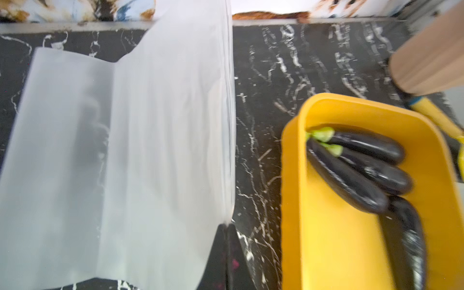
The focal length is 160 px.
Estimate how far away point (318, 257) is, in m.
0.228
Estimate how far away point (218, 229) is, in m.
0.086
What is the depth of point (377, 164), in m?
0.244
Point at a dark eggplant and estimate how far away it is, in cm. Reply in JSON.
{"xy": [376, 145], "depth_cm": 25.2}
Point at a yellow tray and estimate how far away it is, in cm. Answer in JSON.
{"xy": [334, 252], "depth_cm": 23.5}
